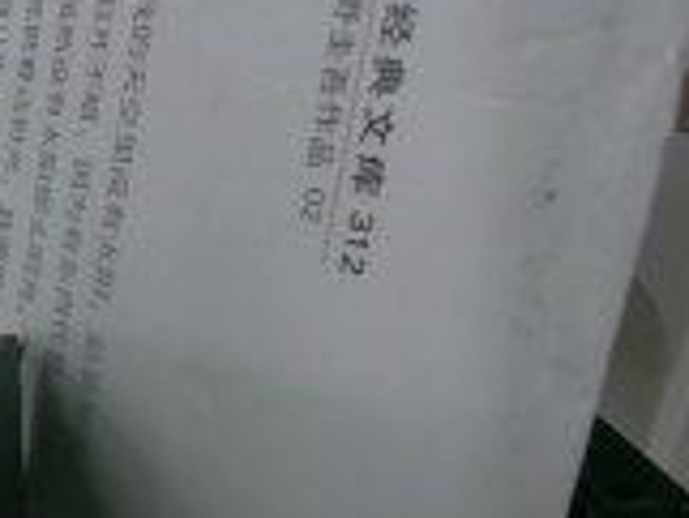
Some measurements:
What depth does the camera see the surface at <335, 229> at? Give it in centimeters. About 8.2 cm from the camera.
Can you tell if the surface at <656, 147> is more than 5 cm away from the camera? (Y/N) Y
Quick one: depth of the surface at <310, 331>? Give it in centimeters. It's about 8.2 cm away.
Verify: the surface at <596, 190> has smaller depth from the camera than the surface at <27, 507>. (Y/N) Y
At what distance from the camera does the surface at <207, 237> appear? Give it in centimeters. I'd say 8.9 cm.
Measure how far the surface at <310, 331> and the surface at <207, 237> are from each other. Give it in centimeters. Around 1.5 cm, point to point.
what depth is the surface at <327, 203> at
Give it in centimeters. I'd say 8.3 cm.
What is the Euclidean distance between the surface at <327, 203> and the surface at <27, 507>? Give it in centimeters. The distance is about 5.3 cm.
